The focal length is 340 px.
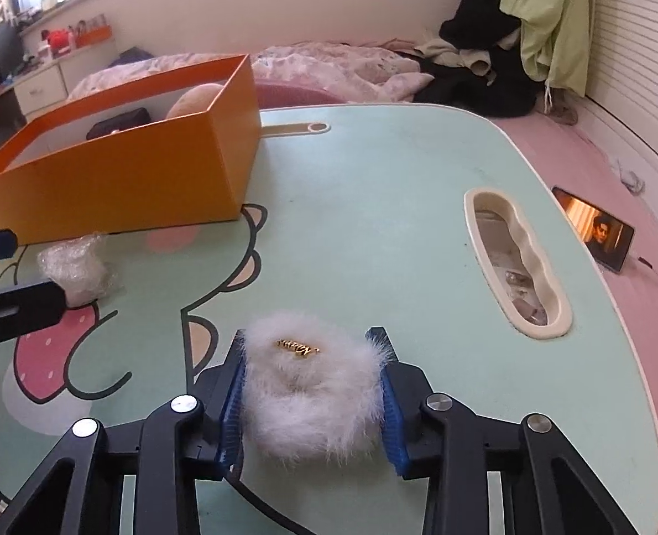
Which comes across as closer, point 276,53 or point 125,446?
point 125,446

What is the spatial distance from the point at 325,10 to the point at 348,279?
1357mm

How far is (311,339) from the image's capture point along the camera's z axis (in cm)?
11.9

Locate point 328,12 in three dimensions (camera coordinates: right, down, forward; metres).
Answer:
(0.008, -1.003, 1.080)

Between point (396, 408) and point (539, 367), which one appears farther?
point (539, 367)

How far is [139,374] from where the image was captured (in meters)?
0.139

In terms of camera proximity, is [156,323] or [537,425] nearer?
[537,425]

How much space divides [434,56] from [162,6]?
1119 mm

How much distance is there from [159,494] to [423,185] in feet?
0.750

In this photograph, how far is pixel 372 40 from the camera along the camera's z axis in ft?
3.714

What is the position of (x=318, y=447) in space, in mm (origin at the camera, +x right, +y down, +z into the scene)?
(-3, 59, 100)

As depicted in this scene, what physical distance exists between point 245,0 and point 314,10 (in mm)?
287

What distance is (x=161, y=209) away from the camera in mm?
186

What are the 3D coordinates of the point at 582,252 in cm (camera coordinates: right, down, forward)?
(16.6, -0.7, 17.9)

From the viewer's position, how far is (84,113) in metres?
0.248

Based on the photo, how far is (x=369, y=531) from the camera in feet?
0.315

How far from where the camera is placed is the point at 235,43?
116.9 centimetres

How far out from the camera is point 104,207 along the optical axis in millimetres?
178

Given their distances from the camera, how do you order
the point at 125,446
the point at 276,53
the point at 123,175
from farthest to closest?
the point at 276,53, the point at 123,175, the point at 125,446

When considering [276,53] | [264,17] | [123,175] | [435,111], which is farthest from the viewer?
[264,17]

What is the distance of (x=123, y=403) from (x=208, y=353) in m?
0.050

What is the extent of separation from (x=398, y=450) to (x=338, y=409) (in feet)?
0.107

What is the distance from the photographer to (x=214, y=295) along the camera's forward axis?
0.167 meters
